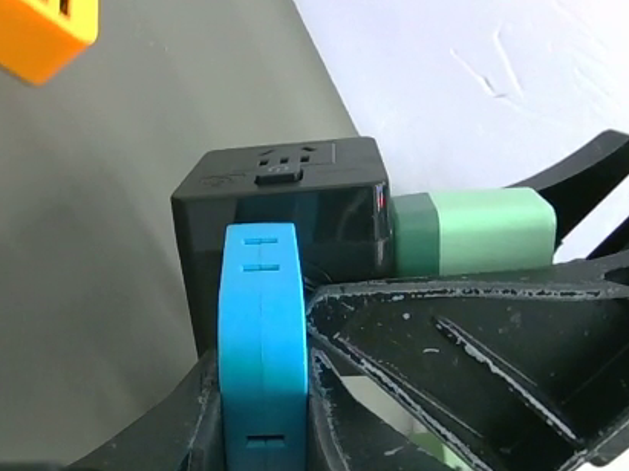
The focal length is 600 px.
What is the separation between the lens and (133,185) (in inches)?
10.18

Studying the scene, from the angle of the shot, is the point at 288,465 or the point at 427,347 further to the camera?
the point at 427,347

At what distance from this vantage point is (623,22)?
0.525 meters

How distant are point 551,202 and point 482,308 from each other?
0.083 metres

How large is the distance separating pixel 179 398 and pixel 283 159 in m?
0.097

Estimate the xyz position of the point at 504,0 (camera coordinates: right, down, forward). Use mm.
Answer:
(160, -198, 538)

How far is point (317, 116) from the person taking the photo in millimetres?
486

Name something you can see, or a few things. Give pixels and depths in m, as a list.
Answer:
- black cube socket adapter (285,185): 0.163 m
- flat blue plastic plug (263,285): 0.120 m

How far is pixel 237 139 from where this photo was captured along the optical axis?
14.02 inches

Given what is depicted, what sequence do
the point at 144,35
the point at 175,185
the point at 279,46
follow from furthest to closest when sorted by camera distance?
1. the point at 279,46
2. the point at 144,35
3. the point at 175,185

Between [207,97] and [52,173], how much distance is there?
13.9 centimetres

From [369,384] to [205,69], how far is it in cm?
22.8

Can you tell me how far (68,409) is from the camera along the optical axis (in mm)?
188

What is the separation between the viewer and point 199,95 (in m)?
0.336

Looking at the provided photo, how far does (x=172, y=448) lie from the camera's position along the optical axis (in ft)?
0.266

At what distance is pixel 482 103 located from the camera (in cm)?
58.0

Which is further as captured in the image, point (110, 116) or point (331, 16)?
point (331, 16)

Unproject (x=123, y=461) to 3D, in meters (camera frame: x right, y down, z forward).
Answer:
(-0.025, 0.030, 0.075)
